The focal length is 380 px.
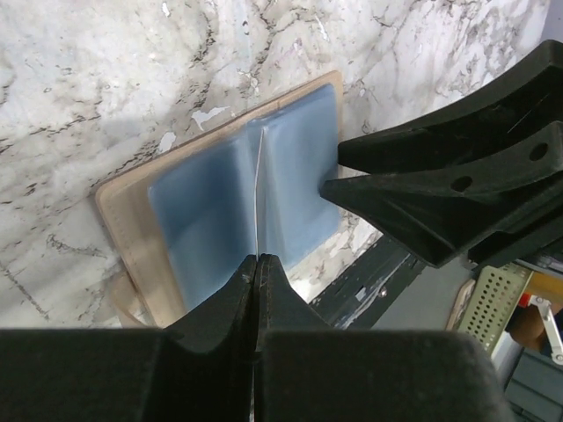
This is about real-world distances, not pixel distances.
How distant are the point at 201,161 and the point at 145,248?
0.147ft

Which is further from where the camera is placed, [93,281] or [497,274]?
[497,274]

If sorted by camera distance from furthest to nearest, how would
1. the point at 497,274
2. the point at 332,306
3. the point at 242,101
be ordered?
the point at 497,274 > the point at 332,306 > the point at 242,101

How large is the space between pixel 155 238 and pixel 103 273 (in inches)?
0.99

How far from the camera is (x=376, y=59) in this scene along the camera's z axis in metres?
0.26

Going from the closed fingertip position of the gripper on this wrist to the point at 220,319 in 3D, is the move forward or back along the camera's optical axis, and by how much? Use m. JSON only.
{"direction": "back", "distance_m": 0.066}

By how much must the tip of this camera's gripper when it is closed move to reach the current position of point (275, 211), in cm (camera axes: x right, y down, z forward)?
(0.5, -2.0, 6.2)

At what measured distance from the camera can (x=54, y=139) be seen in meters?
0.13

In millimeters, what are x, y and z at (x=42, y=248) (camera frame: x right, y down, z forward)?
(-86, 13, 136)

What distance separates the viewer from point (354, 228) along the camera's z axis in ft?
1.05

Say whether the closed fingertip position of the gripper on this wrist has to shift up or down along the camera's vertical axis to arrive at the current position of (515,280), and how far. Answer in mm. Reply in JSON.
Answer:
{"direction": "down", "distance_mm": 123}

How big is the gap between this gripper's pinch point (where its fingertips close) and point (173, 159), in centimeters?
5.8

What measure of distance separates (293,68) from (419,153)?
0.281ft

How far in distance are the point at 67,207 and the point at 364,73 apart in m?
0.20

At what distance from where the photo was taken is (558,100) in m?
0.17

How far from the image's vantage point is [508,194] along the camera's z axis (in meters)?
0.17

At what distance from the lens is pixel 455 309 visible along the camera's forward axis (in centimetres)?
78.1

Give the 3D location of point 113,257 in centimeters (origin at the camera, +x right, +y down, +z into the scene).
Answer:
(-7.1, 1.9, 15.8)

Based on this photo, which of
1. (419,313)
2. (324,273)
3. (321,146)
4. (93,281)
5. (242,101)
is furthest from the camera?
(419,313)

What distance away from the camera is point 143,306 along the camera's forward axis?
177 mm

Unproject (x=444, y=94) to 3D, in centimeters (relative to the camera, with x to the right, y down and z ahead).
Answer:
(15.7, -11.2, 36.8)

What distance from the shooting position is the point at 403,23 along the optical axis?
26.7 cm

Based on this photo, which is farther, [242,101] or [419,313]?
[419,313]

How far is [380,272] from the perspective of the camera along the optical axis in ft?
1.31

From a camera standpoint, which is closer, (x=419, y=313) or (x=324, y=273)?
(x=324, y=273)

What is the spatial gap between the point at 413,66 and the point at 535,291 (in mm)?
845

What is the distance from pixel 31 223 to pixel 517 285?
2.905ft
